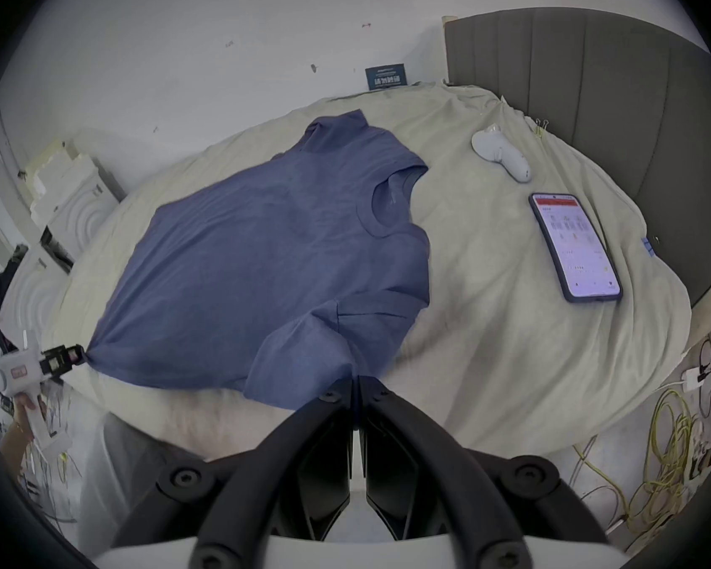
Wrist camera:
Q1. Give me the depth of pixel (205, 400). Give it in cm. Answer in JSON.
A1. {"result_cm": 20.5}

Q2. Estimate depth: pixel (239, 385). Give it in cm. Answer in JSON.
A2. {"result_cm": 20.6}

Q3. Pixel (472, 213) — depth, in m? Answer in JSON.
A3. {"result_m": 0.254}

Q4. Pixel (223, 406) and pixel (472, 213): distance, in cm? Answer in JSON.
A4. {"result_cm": 34.9}

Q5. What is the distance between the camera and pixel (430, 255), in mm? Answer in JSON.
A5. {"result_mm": 236}

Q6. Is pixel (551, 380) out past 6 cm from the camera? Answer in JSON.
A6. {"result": true}

